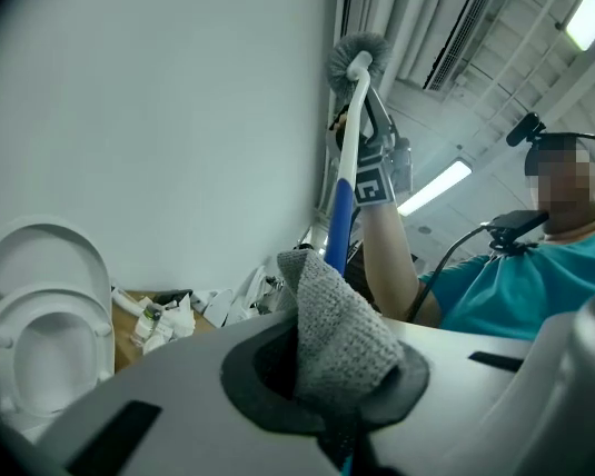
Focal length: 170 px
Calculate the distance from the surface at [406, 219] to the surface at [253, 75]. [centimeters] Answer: Measured in 3D, the distance from the surface at [406, 219] to the surface at [253, 75] is 281.2cm.
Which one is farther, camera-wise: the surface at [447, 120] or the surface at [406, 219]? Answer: Out of the surface at [447, 120] and the surface at [406, 219], the one further from the camera is the surface at [406, 219].
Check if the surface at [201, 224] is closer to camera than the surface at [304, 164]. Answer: Yes.
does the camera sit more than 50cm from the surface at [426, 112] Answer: Yes.
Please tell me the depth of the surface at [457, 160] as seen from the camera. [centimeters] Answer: The surface at [457, 160] is at a depth of 93.9cm.
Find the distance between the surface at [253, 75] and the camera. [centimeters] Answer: From the lens, the surface at [253, 75] is about 58.3cm away.
